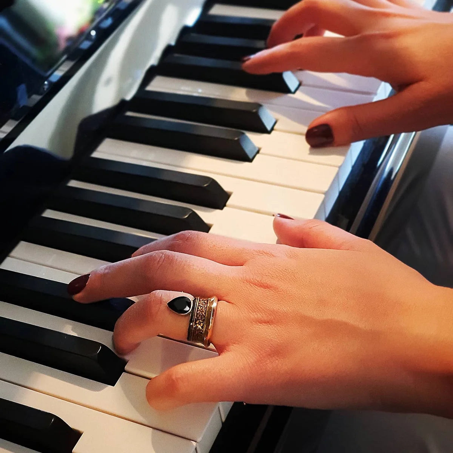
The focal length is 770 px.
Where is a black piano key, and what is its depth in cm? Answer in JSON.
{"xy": [126, 211], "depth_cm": 39.9}
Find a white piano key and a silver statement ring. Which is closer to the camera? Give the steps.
White piano key: at (233, 168), depth ≈ 41.6 cm
Silver statement ring: at (196, 316), depth ≈ 33.4 cm
Compare the depths: 33.4 < 41.6
Closer: silver statement ring
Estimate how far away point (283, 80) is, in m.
0.45
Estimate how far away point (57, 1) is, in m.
0.40
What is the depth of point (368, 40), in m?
0.43
